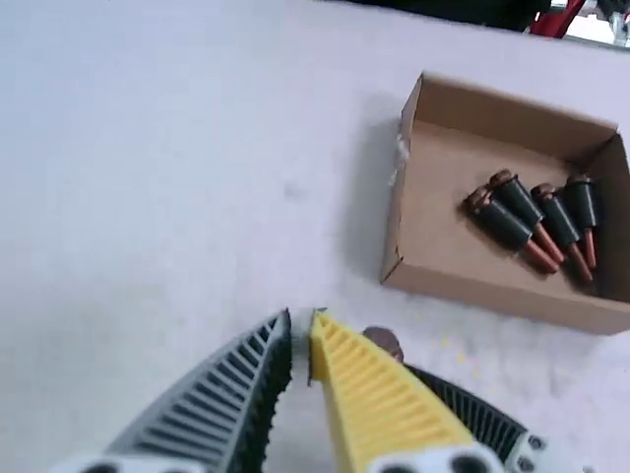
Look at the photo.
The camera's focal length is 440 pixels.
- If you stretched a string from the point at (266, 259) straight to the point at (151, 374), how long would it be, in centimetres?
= 8.9
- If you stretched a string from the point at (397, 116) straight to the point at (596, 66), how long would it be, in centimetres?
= 21.8
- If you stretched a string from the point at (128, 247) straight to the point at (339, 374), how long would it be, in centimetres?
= 19.9
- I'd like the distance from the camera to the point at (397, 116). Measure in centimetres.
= 34.4
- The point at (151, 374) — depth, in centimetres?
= 23.1
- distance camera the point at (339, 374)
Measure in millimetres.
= 101
